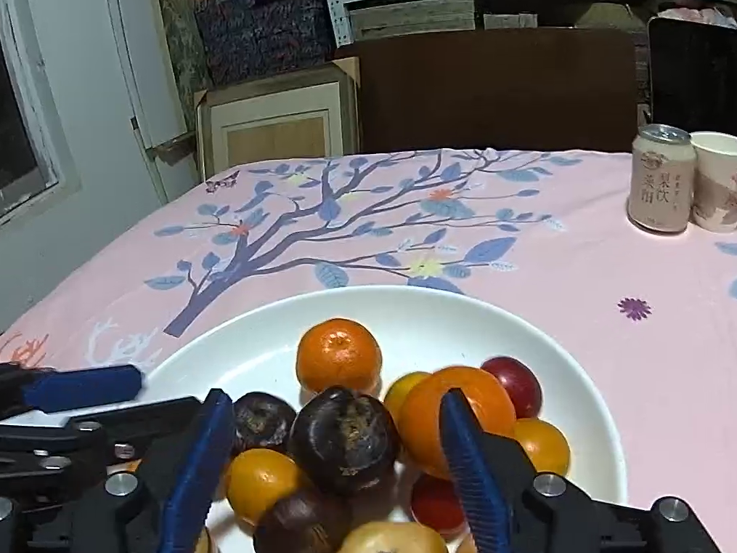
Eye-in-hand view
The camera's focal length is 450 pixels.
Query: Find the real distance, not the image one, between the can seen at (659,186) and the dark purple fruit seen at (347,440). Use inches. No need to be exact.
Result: Just about 14 inches.
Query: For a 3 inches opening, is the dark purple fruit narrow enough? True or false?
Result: true
